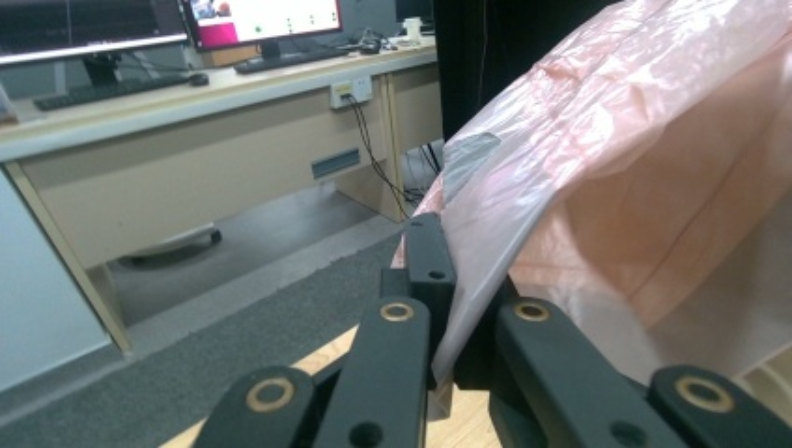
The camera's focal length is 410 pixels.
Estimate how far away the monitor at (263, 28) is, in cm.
162.4
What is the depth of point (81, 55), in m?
1.289
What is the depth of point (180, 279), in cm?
163.7
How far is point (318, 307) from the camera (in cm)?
141.0
